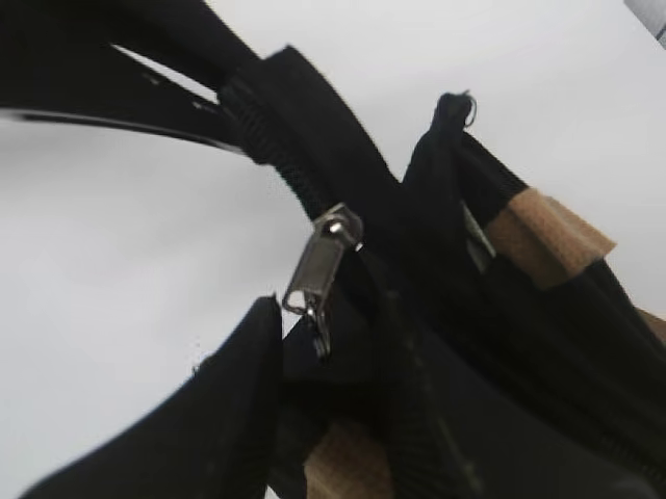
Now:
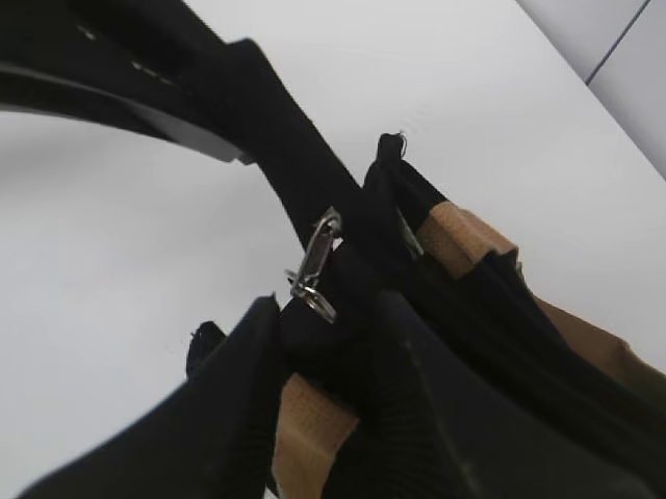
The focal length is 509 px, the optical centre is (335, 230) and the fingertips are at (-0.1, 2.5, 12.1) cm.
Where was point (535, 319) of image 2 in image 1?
[647, 342]
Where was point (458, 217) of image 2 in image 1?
[548, 213]
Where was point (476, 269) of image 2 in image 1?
[574, 283]
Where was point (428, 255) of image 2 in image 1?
[502, 258]
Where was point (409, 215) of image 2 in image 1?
[475, 205]
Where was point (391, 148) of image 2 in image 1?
[453, 114]
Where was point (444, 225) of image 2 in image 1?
[529, 222]
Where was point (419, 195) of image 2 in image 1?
[493, 182]
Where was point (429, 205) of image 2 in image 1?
[506, 193]
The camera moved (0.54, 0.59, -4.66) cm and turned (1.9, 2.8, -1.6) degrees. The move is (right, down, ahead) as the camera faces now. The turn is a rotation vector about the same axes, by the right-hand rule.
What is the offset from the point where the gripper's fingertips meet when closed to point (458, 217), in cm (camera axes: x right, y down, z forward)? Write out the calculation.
Same point in image 1: (548, 213)
Lens distortion: small
Corrected for the turn = (548, 213) rotated by (-1.9, -2.8, 1.6) degrees = (519, 236)
Disparity in x = 519 - 458 = 61 px
Pixels from centre = 519 - 335 = 184 px
Depth = (focal length * move right - pixels from centre * move ahead) / disparity = (509 * 0.54 - 184 * (-4.66)) / 61 = (274.86 - (-857.44)) / 61 = 1132.3 / 61 = 18.6 cm
Right of the camera = (x - centre x) * depth / focal length = (458 - 335) * 18.6 / 509 = 4.5 cm
Down from the camera = (y - centre y) * depth / focal length = (217 - 230) * 18.6 / 509 = -0.5 cm
Offset = (right, down, depth) - fingertips = (4.5, -0.5, 18.6) - (-0.1, 2.5, 12.1) = (4.6, -3.0, 6.5) cm
Is that point where the fingertips would close? no
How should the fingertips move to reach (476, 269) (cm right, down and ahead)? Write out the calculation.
Same point in image 1: (574, 283)
Lens distortion: small
Corrected for the turn = (574, 283) rotated by (-1.9, -2.8, 1.6) degrees = (543, 305)
Disparity in x = 543 - 476 = 67 px
Pixels from centre = 543 - 335 = 208 px
Depth = (focal length * move right - pixels from centre * move ahead) / disparity = (509 * 0.54 - 208 * (-4.66)) / 67 = (274.86 - (-969.28)) / 67 = 1244.14 / 67 = 18.6 cm
Right of the camera = (x - centre x) * depth / focal length = (476 - 335) * 18.6 / 509 = 5.2 cm
Down from the camera = (y - centre y) * depth / focal length = (269 - 230) * 18.6 / 509 = 1.4 cm
Offset = (right, down, depth) - fingertips = (5.2, 1.4, 18.6) - (-0.1, 2.5, 12.1) = (5.3, -1.1, 6.5) cm
Is that point where the fingertips would close? no
